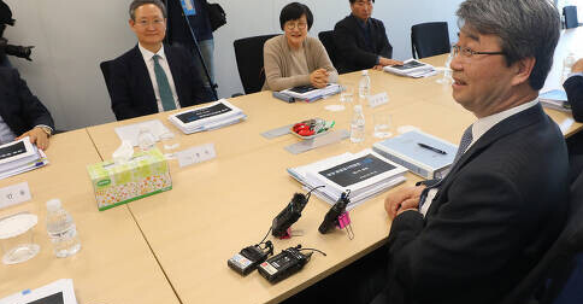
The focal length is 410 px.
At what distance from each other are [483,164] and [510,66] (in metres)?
0.32

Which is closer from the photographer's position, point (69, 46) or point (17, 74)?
point (17, 74)

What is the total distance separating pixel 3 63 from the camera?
10.3ft

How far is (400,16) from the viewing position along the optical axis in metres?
5.94

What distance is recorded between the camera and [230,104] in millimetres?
2514

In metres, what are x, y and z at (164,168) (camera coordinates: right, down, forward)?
(-0.49, 0.06, 1.57)

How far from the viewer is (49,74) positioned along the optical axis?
3.69 metres

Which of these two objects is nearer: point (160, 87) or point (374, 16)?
point (160, 87)

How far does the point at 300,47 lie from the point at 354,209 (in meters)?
2.06

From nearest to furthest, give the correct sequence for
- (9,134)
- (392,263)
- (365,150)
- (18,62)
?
(392,263), (365,150), (9,134), (18,62)

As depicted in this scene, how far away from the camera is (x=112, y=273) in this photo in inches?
45.4

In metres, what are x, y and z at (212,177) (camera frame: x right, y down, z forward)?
(-0.33, 0.11, 1.69)

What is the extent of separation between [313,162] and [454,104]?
1181 millimetres

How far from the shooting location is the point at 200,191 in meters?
1.59

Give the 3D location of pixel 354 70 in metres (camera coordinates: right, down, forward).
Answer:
(0.60, -0.77, 3.92)

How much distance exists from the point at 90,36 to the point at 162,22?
61.5 inches

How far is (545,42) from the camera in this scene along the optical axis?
1.09 meters

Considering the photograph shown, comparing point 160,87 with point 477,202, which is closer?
point 477,202

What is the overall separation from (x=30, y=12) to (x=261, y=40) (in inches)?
78.3

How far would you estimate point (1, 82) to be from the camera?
2.33m

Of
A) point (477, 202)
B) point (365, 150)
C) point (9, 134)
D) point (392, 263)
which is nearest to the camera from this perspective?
point (477, 202)

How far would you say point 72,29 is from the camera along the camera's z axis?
12.2ft

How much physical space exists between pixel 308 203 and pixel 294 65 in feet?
6.30
